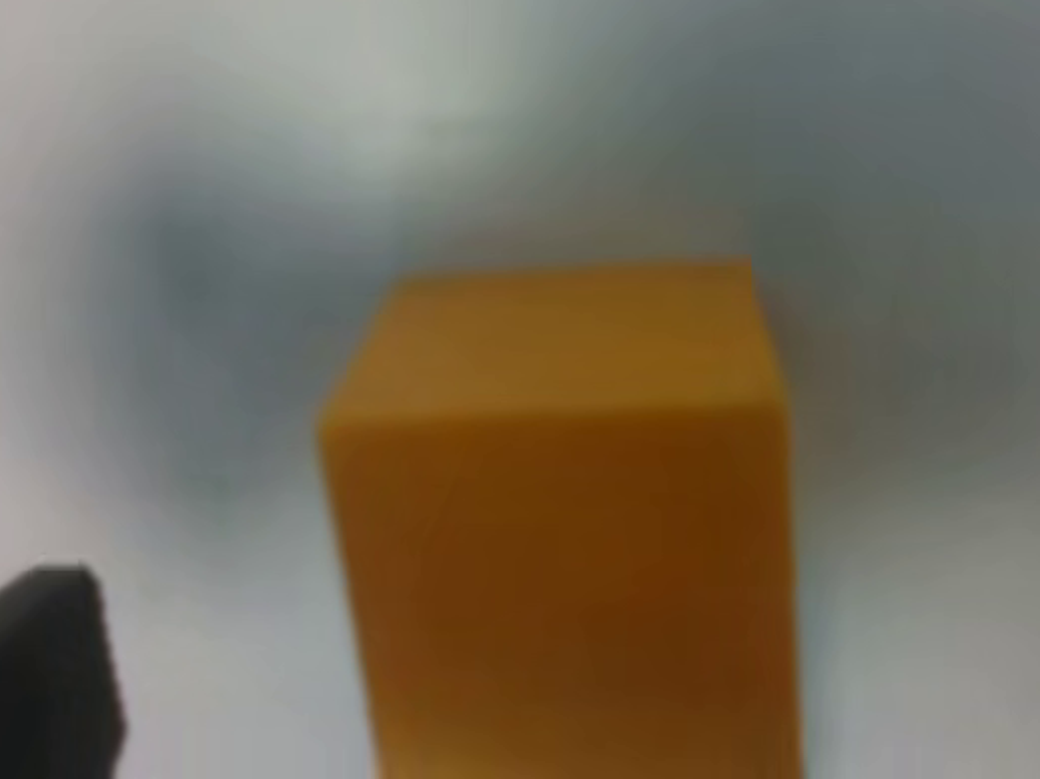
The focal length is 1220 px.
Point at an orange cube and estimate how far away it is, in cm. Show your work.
Pixel: (570, 501)
Endpoints: (337, 535), (789, 518)
Apparent size = √((789 − 337)² + (535 − 518)²) = 452 px
Real size ≈ 4.5 cm
Depth = focal length × real size ÷ apparent size = 1220 × 4.5 ÷ 452 = 12.1 cm
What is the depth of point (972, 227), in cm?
15.0
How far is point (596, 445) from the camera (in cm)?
11.8
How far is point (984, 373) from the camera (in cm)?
15.6
